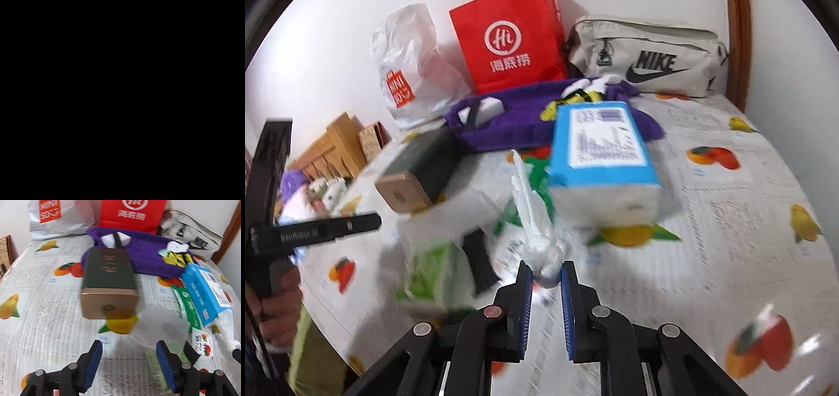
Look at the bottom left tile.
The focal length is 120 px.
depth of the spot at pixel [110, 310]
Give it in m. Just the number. 0.174
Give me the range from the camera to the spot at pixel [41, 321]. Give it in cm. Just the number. 17.0
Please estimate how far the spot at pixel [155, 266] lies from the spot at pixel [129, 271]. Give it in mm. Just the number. 113
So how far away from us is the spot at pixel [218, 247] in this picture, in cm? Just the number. 42.3
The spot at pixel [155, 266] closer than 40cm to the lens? Yes.
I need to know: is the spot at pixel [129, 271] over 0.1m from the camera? Yes.
